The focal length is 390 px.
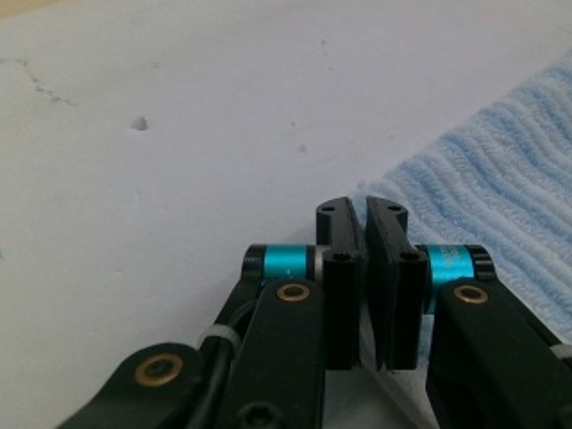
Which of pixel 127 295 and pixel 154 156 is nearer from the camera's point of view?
pixel 127 295

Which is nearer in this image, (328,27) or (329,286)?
(329,286)

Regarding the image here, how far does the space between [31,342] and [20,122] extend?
83 millimetres

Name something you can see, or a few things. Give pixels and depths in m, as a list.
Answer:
- towel (569, 179): 0.128 m

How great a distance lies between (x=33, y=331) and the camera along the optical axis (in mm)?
106

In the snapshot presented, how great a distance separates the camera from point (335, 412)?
0.092 meters

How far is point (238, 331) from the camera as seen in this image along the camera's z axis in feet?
0.232

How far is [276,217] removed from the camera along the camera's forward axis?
0.123 meters

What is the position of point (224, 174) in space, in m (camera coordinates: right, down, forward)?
(-0.020, -0.013, 0.132)

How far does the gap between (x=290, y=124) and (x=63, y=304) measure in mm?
91

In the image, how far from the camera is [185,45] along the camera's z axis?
6.70 inches

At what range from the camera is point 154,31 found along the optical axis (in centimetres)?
17.6

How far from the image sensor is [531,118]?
137 millimetres

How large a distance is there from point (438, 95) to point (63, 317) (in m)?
0.149

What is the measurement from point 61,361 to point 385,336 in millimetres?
80

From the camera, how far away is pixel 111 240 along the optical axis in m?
0.119

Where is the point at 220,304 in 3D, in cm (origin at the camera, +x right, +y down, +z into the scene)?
(-1.7, 2.5, 10.8)
